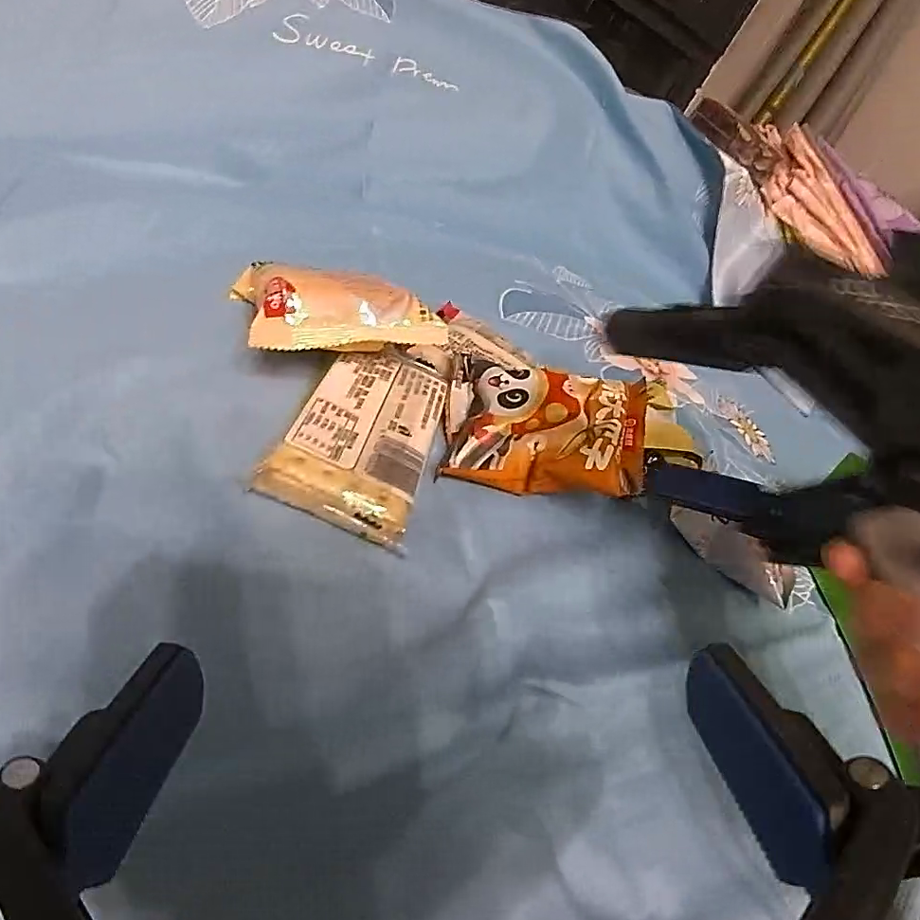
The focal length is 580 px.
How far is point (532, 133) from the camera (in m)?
0.50
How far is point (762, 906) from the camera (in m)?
0.16
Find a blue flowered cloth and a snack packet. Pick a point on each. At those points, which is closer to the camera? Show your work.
Blue flowered cloth: at (441, 844), depth ~ 14.1 cm
Snack packet: at (352, 460), depth ~ 21.0 cm
Comparison: 14.1 < 21.0
Closer: blue flowered cloth
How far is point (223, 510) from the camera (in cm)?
18.7
